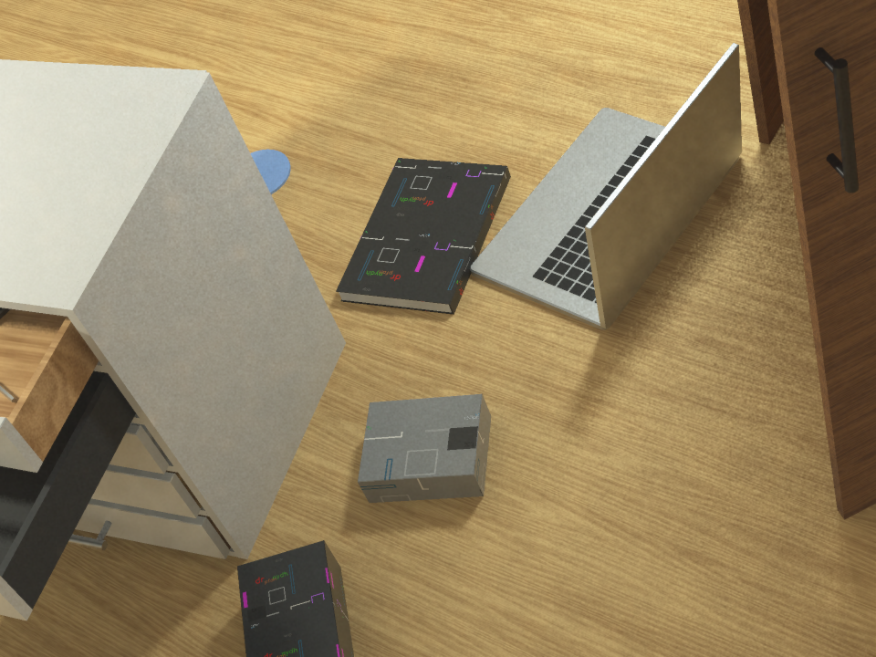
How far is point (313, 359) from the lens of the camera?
1941mm

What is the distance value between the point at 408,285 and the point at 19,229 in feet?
1.89

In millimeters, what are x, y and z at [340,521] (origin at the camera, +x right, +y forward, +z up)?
(-113, 1846, -224)

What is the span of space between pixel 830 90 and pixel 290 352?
33.31 inches

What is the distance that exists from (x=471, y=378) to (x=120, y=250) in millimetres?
529

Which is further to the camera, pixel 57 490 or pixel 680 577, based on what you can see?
pixel 680 577

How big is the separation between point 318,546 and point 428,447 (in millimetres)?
171

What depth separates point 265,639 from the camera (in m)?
1.70

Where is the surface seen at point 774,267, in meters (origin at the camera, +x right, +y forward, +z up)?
(0.404, 1.908, 0.073)

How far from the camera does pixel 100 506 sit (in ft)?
6.03

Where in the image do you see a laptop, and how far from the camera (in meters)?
[631, 215], 1.827 meters

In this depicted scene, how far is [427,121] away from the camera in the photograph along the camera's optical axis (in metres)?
2.23

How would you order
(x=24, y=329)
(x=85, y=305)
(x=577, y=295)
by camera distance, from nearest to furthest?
(x=85, y=305) < (x=24, y=329) < (x=577, y=295)

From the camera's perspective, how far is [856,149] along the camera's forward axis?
50.34 inches

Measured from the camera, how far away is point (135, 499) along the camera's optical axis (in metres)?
1.79

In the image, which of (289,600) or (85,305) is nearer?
(85,305)

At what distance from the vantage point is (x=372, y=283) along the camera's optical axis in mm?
2037

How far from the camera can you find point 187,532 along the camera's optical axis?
181.2 centimetres
